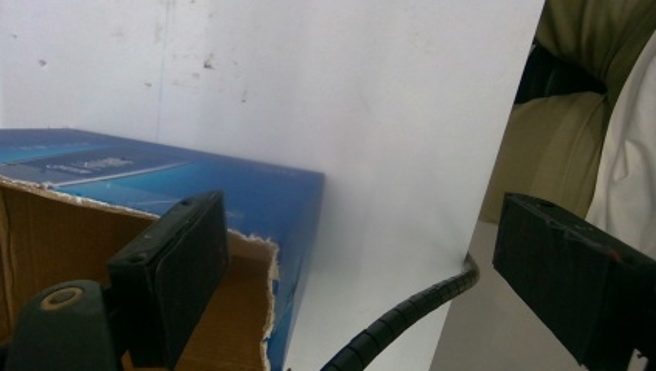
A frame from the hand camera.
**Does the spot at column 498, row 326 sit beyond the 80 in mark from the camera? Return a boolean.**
False

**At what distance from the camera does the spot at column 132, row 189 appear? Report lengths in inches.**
Its depth is about 6.5 in.

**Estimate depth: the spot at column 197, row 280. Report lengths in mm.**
Approximately 83 mm.

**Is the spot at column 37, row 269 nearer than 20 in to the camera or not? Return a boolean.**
True

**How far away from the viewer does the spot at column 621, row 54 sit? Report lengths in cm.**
Depth: 36.9 cm.

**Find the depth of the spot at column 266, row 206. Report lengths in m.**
Its depth is about 0.184 m.

